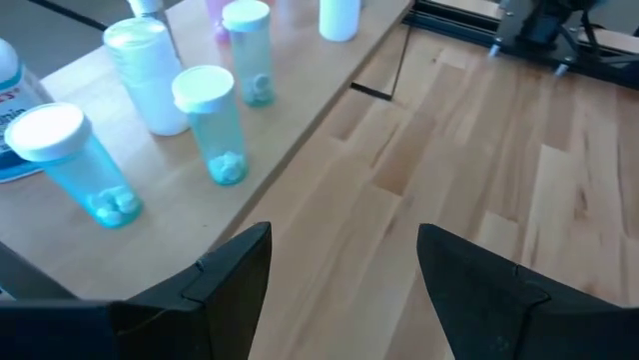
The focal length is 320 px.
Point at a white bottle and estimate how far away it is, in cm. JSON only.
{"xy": [23, 93], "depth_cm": 15.6}
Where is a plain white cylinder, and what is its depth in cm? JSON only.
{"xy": [335, 26], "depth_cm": 27.2}
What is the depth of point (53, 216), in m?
0.167
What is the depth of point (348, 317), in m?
0.284
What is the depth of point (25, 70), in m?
0.162
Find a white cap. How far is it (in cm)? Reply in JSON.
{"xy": [47, 134], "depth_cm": 11.7}
